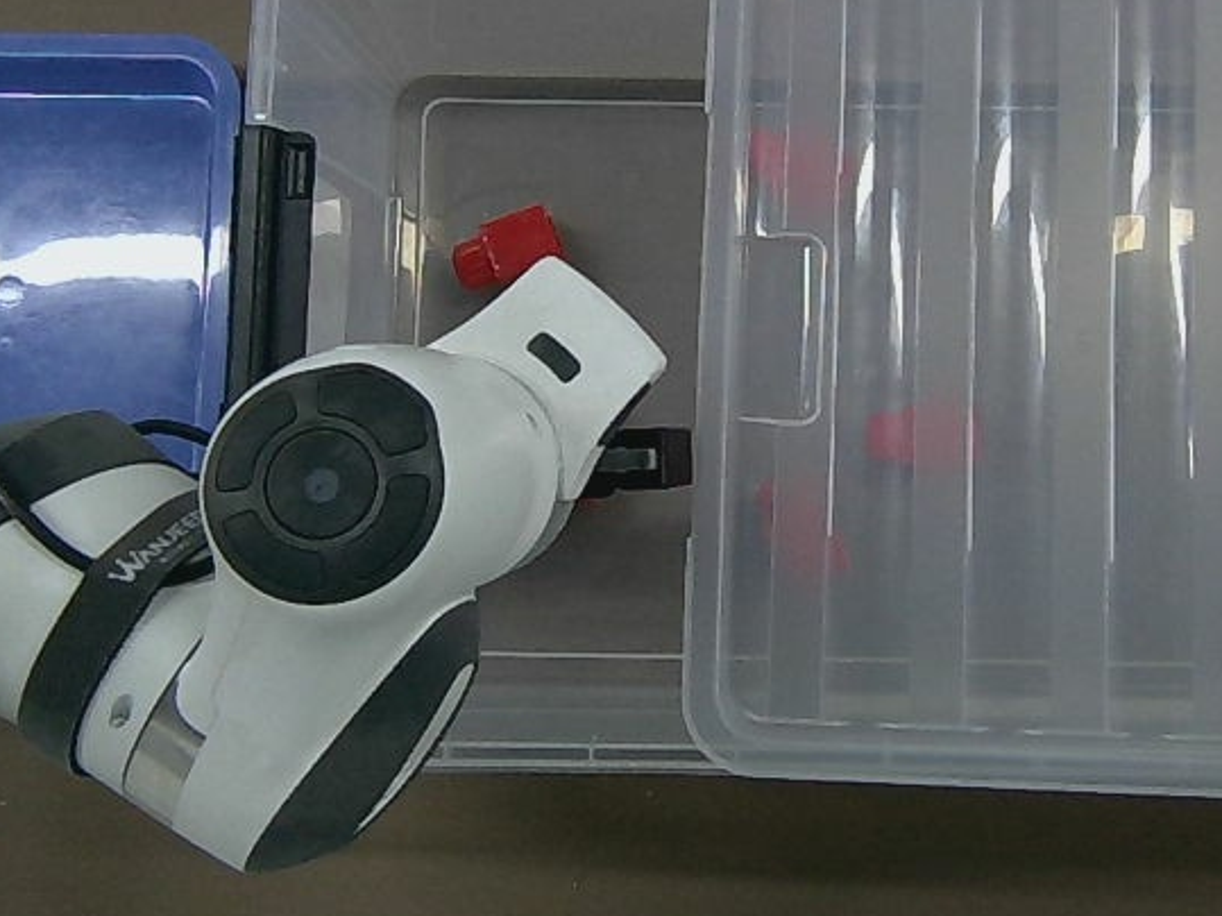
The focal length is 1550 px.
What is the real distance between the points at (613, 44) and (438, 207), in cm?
13.5
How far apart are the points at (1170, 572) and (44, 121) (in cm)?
65.1
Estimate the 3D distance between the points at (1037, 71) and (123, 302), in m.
0.506
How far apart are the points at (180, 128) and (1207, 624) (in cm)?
60.4
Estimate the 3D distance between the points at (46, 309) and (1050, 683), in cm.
57.2
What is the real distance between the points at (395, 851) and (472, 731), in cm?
7.5
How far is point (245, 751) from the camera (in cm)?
45.6
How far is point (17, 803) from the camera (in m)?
0.821
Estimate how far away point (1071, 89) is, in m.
0.698
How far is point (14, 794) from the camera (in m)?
0.820
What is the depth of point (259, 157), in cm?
69.8
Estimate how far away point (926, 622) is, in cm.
67.1
